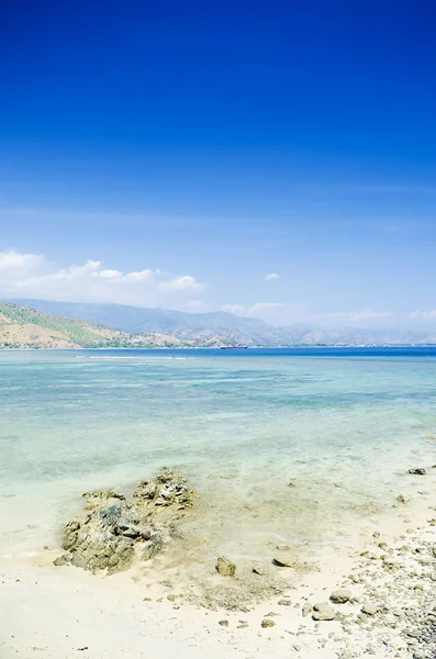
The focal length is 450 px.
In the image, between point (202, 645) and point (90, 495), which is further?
point (90, 495)

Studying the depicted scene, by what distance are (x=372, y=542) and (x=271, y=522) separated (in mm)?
3211

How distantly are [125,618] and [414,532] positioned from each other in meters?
8.92

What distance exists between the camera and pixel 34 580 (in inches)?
429

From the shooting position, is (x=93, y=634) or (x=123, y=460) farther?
(x=123, y=460)

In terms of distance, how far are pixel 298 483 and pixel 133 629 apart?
11.2 metres

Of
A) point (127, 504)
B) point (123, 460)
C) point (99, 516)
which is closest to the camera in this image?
point (99, 516)

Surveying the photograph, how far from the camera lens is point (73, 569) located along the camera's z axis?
11.6 meters

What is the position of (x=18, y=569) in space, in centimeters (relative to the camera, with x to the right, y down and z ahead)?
(-511, 614, 1150)

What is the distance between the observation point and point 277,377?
78.8 metres

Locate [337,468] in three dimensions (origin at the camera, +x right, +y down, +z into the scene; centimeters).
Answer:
(568, 659, 2133)

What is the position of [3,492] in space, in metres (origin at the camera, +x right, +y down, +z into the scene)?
(-8.39, 6.39, 17.61)

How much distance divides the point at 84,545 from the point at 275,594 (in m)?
5.30

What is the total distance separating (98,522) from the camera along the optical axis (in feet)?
42.0

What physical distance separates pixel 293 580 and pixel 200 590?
7.49ft

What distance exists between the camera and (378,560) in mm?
11633

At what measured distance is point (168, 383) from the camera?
65.2m

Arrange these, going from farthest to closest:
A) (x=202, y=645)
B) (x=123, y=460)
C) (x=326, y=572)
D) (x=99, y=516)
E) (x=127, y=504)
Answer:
1. (x=123, y=460)
2. (x=127, y=504)
3. (x=99, y=516)
4. (x=326, y=572)
5. (x=202, y=645)

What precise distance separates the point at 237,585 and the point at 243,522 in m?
4.19

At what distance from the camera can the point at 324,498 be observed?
17.1m

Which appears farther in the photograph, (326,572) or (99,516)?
(99,516)

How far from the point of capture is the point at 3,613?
931 centimetres

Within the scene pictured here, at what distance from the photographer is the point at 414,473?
20125mm
